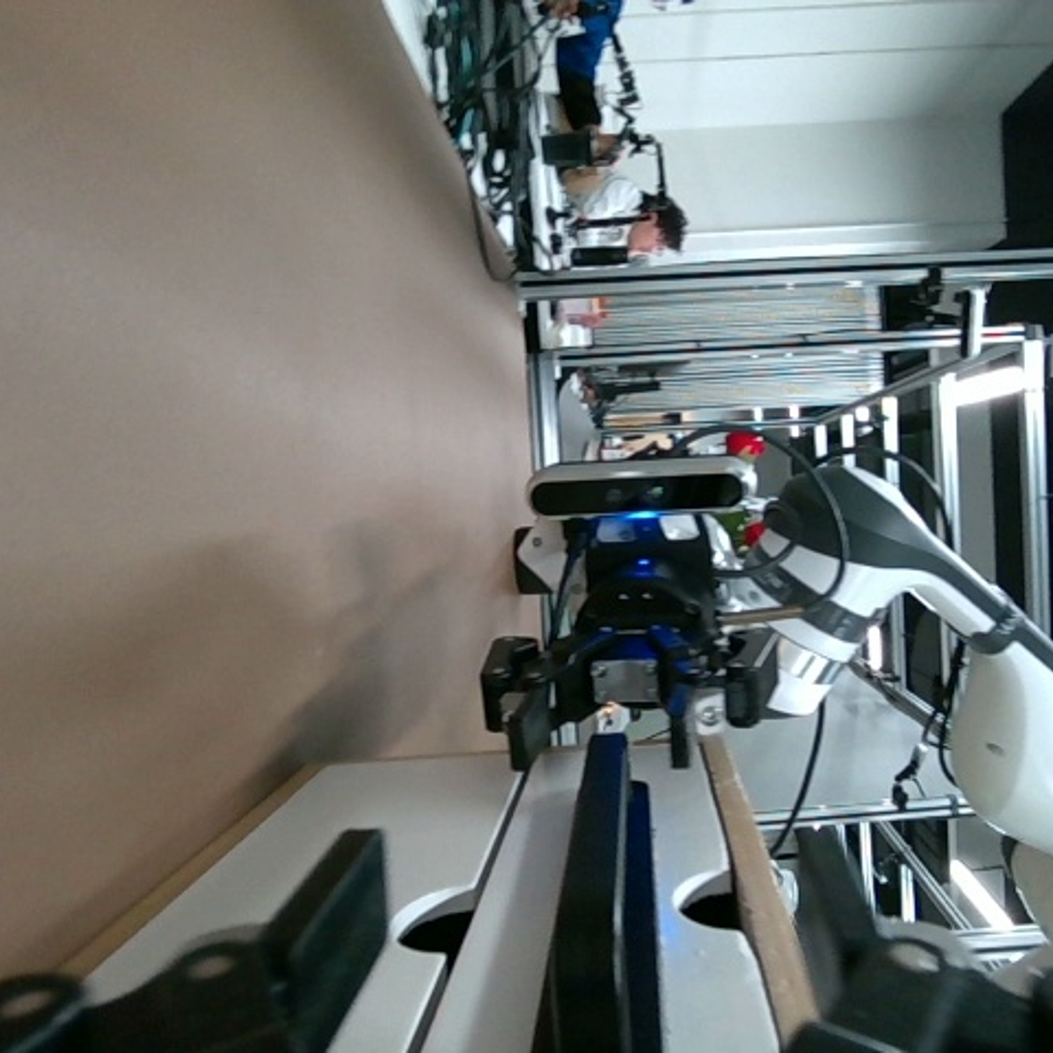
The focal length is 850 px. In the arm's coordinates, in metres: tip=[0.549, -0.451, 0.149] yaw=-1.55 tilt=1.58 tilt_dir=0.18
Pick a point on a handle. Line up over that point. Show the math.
Handle: pixel (597, 876)
Where the gripper would land: left of the picture
Gap right in the picture ~ 0.015 m
Gap up in the picture ~ 0.035 m
Picture right, in the arm's axes = (cos(yaw), sin(yaw)) = (cos(-1.55), sin(-1.55)) = (0.021, -1.000)
Picture up, in the arm's axes = (-sin(yaw), cos(yaw)) = (1.000, 0.021)
Move = gap right * picture right + gap up * picture up = 0.015 * (0.021, -1.000) + 0.035 * (1.000, 0.021) = (0.035, -0.014) m
New position = tip + move = (0.549, -0.451) + (0.035, -0.014) = (0.584, -0.465) m
Distance to move = sqrt(0.035**2 + (-0.014)**2) = 0.038 m
Already lined up (within 0.02 m)? 0.038 >= 0.02, so no
